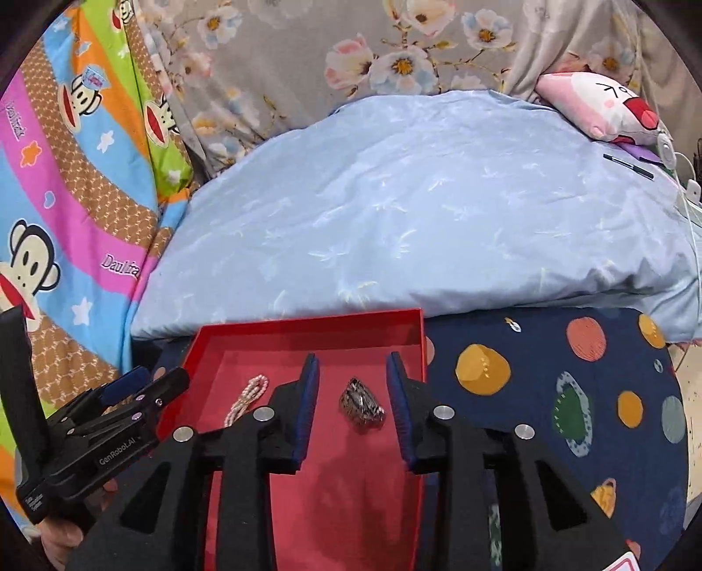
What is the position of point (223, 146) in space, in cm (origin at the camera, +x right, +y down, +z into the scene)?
(-51.6, -59.7, 87.7)

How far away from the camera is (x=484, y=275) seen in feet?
0.754

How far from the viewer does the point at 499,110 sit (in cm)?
58.4

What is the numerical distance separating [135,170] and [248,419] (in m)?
0.785

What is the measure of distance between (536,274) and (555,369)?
0.089 m

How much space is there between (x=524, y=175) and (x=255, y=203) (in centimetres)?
49.5

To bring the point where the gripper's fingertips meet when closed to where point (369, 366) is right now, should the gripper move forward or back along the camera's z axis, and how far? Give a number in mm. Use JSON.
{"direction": "forward", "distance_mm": 109}

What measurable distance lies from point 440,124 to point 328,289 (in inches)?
22.59

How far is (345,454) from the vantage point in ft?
0.620

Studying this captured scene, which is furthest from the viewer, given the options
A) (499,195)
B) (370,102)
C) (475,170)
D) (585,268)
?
(370,102)

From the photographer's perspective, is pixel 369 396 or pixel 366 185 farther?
pixel 366 185

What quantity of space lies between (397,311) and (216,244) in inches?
14.25

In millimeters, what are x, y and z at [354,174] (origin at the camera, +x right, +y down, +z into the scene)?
(4, -218, 456)

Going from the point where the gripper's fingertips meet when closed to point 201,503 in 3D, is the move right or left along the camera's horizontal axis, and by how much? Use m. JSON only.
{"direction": "left", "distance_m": 0.042}

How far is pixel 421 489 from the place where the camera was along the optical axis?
119 millimetres

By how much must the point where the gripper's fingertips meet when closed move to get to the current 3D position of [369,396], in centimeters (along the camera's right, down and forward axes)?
(1.3, 4.4, 7.8)

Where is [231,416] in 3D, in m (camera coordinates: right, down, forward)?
(-0.122, 0.121, 0.235)

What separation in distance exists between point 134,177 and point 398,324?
2.449 feet

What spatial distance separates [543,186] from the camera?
0.298 meters

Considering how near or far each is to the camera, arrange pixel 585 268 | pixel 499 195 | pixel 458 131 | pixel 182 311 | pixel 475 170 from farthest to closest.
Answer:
pixel 458 131, pixel 475 170, pixel 182 311, pixel 499 195, pixel 585 268

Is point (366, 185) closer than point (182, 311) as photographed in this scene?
No

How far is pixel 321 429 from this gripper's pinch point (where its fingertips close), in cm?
11.5

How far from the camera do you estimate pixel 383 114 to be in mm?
691

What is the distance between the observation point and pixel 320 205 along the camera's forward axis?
1.331 ft

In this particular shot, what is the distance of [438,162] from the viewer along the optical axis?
0.415 m

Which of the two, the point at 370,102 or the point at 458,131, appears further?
the point at 370,102

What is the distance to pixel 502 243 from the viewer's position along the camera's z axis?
0.815 ft
